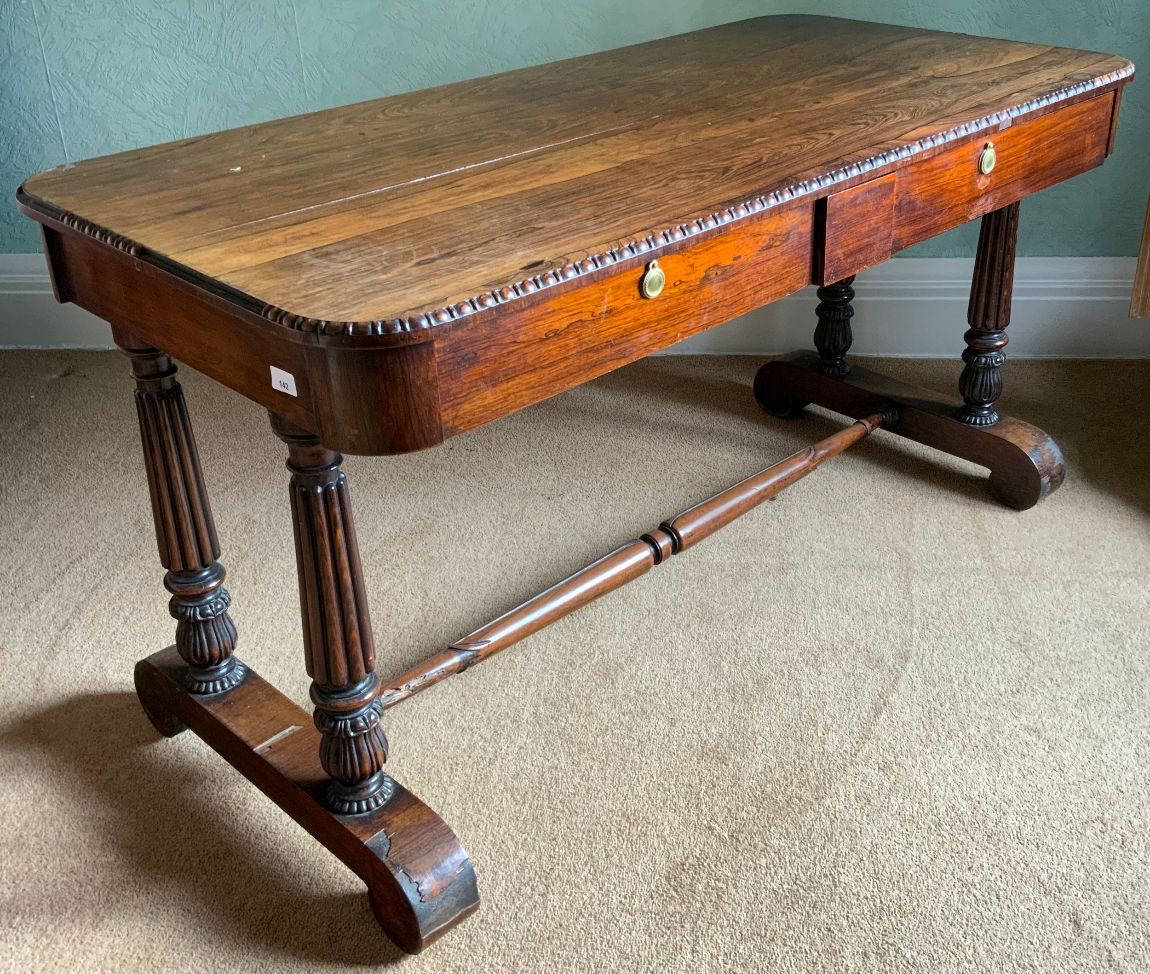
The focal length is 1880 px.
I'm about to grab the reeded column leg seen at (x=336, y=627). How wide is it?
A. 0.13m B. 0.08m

B

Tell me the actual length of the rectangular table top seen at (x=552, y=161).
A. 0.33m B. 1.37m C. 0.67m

B

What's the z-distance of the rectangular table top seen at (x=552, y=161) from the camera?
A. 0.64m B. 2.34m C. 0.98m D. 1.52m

B

